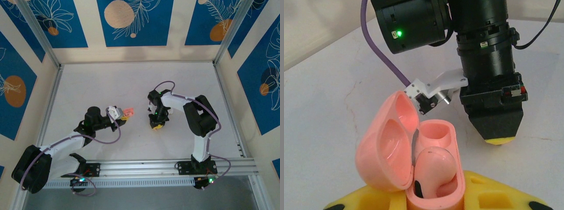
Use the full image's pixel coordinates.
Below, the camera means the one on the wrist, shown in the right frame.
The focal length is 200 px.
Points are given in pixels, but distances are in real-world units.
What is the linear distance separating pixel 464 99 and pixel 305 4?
1.865ft

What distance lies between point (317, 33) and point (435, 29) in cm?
53.7

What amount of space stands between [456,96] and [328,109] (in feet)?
0.776

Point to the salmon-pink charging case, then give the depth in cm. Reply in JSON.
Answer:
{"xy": [436, 202], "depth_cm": 6.4}

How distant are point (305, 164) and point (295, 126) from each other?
3.76 inches

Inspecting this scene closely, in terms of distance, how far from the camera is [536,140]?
0.890ft

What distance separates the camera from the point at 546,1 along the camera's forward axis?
1.849ft

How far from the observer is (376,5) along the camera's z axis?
0.599ft

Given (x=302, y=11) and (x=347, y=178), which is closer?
(x=347, y=178)

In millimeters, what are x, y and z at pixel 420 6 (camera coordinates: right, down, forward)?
(-3, -89, 183)

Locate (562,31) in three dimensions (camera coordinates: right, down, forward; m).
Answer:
(0.351, -0.187, 0.493)

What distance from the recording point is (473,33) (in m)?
0.196

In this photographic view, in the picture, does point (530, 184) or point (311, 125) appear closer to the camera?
point (530, 184)

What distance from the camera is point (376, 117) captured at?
0.250 ft

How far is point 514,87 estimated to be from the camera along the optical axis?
7.57 inches

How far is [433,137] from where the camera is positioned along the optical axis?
0.344 feet

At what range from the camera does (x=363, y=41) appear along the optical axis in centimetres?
59.4

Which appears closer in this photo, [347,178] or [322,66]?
[347,178]
